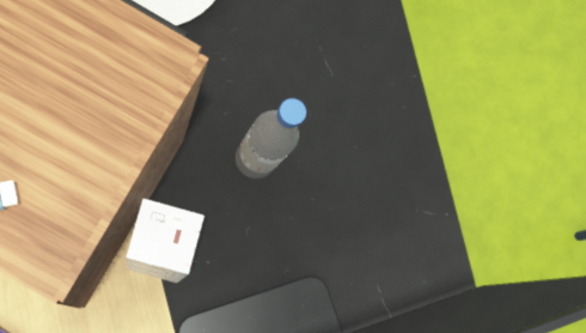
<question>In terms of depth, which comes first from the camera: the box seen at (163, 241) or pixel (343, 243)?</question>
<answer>box seen at (163, 241)</answer>
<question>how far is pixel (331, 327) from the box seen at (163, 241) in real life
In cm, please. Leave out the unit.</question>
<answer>31.9</answer>
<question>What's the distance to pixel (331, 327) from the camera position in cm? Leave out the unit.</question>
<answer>95.4</answer>
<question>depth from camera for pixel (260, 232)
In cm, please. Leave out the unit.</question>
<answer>96.9</answer>
